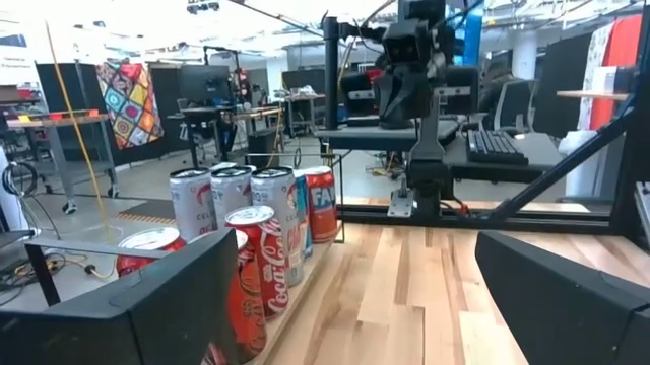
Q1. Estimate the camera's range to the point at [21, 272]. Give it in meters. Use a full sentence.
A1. The distance between the lens and the point at [21, 272] is 2.282 m.

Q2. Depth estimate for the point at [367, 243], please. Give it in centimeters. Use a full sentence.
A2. Along the camera's viewing axis, the point at [367, 243] is 65.2 cm out.

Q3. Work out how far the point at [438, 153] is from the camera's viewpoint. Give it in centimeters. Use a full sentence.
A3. The point at [438, 153] sits 67.4 cm from the camera.

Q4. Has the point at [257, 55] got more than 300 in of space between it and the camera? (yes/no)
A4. no

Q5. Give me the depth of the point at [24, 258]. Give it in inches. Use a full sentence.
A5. From the lens, the point at [24, 258] is about 96.9 in away.

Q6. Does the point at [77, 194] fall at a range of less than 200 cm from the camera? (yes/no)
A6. no

